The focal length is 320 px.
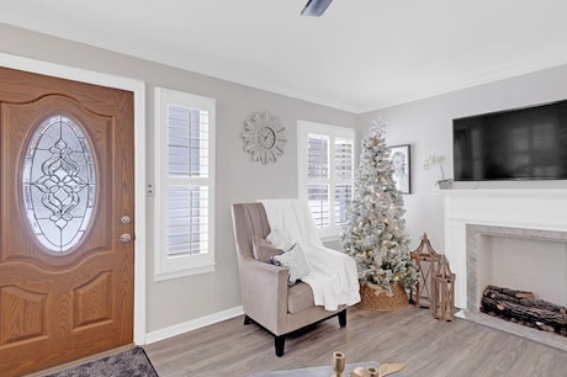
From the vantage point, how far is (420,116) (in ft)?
12.9

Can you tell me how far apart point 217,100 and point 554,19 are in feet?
9.41

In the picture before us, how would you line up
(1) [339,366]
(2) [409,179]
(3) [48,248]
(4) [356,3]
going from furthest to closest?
(2) [409,179] > (3) [48,248] > (4) [356,3] > (1) [339,366]

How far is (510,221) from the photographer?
2993mm

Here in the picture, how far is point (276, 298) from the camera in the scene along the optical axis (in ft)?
8.38

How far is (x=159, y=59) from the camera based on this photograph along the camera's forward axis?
9.76 feet

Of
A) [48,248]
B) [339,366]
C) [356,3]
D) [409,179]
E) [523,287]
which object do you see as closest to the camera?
[339,366]

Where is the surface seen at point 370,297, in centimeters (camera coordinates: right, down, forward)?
(99, 123, 354)

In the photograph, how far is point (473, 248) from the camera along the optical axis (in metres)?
3.30

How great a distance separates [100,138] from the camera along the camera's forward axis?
106 inches

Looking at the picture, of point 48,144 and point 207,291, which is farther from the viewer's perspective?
point 207,291

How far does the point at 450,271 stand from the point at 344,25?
2693 mm

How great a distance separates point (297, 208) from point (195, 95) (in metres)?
1.60

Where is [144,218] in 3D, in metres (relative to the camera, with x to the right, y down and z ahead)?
(-1.20, 0.27, 2.87)

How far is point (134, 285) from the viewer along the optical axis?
2827mm

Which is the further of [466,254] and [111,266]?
[466,254]

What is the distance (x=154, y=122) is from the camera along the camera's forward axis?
293 centimetres

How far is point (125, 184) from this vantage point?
279 cm

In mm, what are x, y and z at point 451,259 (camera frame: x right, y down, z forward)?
(1889, 792, 3452)

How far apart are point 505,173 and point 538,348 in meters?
1.57

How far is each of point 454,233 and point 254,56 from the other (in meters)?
2.81

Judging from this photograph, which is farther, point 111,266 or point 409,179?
point 409,179

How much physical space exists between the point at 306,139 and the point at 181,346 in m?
2.64
